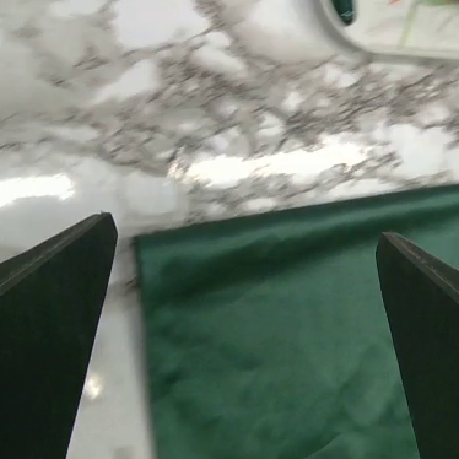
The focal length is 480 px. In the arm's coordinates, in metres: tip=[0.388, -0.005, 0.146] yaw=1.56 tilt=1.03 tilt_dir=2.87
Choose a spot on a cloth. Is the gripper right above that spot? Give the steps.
Cloth: pixel (274, 367)
Going straight down, the gripper lands at: (159, 238)
Gap right in the picture ≈ 0.074 m
Gap up in the picture ≈ -0.079 m
Picture right, in the arm's axes = (cos(yaw), sin(yaw)) = (cos(1.56), sin(1.56)) = (0.011, 1.000)
Picture up, in the arm's axes = (-sin(yaw), cos(yaw)) = (-1.000, 0.011)
Move = gap right · picture right + gap up · picture up = 0.074 · (0.011, 1.000) + (-0.079) · (-1.000, 0.011) = (0.080, 0.073) m
Target = tip + move = (0.388, -0.005) + (0.080, 0.073) = (0.468, 0.068) m
Distance to move = √(0.080² + 0.073²) = 0.108 m
Lined up (within 0.02 m)? 0.108 ≥ 0.02, so no
